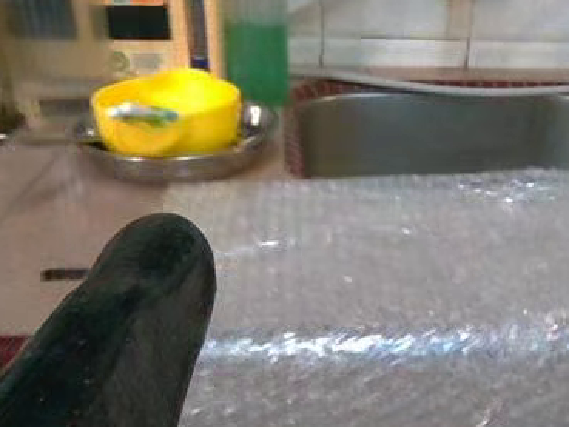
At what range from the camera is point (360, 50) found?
79.4 centimetres

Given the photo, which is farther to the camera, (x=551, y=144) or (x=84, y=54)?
(x=551, y=144)

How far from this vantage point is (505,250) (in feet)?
1.114

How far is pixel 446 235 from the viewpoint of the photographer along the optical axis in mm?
356

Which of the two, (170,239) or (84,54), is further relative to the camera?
(84,54)

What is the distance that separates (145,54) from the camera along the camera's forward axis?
2.033ft

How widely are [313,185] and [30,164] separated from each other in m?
0.234

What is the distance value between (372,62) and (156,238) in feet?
2.443

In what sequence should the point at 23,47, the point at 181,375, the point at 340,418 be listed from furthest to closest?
the point at 23,47 > the point at 340,418 > the point at 181,375

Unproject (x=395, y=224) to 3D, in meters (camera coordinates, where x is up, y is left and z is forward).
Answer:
(-0.007, -0.067, 0.370)

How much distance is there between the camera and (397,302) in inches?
12.09

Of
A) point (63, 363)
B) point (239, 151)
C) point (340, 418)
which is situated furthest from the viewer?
point (239, 151)

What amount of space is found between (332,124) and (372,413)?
0.479m

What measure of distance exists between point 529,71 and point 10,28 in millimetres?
599

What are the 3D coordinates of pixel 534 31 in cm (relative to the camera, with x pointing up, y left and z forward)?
(24.0, -32.6, 78.5)

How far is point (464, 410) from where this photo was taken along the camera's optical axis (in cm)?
29.3

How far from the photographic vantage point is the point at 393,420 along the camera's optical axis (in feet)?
0.964

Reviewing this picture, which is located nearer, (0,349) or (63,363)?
(63,363)

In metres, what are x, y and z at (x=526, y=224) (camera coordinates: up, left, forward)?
(-0.007, -0.146, 0.362)

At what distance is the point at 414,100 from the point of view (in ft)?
2.397

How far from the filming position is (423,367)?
0.947 feet

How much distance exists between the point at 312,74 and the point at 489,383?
20.32 inches

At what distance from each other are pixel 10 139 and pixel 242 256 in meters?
0.307
